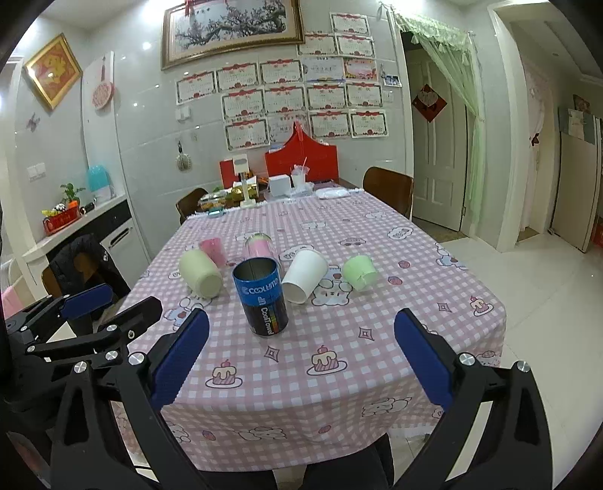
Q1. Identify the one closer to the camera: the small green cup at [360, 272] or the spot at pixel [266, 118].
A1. small green cup at [360, 272]

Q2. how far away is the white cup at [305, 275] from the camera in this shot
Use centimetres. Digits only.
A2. 40.8

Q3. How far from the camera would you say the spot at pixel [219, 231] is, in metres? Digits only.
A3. 0.790

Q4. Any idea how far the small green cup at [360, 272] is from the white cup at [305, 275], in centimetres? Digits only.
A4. 9.7

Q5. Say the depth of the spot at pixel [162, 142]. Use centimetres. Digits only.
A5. 126.5

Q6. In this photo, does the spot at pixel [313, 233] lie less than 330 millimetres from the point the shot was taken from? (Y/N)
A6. N

